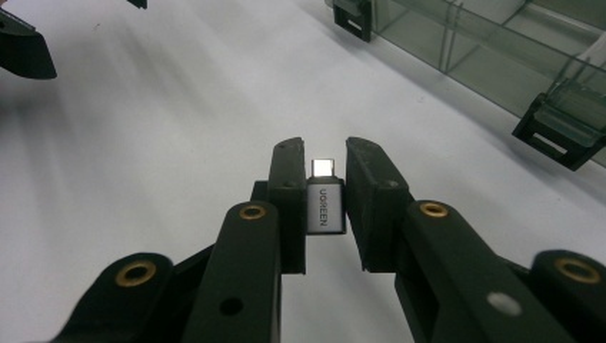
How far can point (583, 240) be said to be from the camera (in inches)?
4.45

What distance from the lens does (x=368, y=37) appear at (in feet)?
0.571

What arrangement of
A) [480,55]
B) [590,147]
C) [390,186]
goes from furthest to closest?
1. [480,55]
2. [590,147]
3. [390,186]

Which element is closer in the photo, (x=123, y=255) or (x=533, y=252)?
(x=533, y=252)

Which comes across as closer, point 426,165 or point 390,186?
point 390,186

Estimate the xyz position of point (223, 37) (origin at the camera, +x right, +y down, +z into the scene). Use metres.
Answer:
(-0.056, -0.094, 0.218)

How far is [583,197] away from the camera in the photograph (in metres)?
0.119

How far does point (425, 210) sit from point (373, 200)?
1.2cm

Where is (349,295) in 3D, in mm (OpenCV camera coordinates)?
(19, 50, 125)

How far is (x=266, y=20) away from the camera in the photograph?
0.215 m

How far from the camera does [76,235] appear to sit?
175 millimetres

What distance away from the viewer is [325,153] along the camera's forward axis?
15.7 cm

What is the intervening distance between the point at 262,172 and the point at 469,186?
97mm

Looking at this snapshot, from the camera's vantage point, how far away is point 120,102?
0.709ft

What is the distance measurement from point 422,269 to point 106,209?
178 millimetres

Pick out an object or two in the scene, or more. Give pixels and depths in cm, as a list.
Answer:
- small silver USB adapter (326, 205): 9.0 cm

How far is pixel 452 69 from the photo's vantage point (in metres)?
0.150

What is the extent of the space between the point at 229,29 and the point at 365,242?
19.7cm
